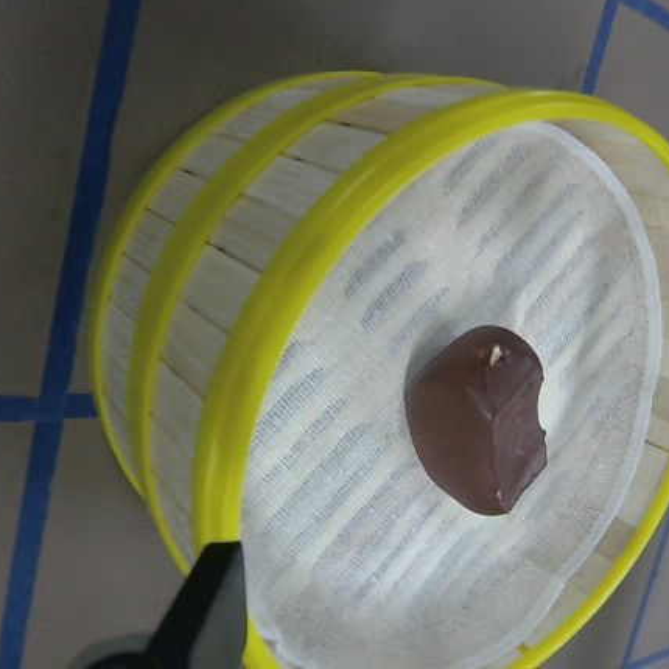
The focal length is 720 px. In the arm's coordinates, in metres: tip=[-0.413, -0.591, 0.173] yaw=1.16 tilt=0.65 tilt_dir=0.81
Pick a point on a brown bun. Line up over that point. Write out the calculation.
Brown bun: pixel (478, 423)
Where the gripper would land: (286, 413)
Gap right in the picture ≈ 0.058 m
Gap up in the picture ≈ -0.010 m
Picture right, in the arm's axes = (cos(yaw), sin(yaw)) = (cos(1.16), sin(1.16)) = (0.399, 0.917)
Picture up, in the arm's axes = (-sin(yaw), cos(yaw)) = (-0.917, 0.399)
Move = gap right × picture right + gap up × picture up = 0.058 × (0.399, 0.917) + (-0.010) × (-0.917, 0.399) = (0.032, 0.049) m
New position = tip + move = (-0.413, -0.591) + (0.032, 0.049) = (-0.381, -0.542) m
Distance to move = √(0.032² + 0.049²) = 0.059 m
Lined up to begin with (within 0.02 m)? 0.059 ≥ 0.02, so no
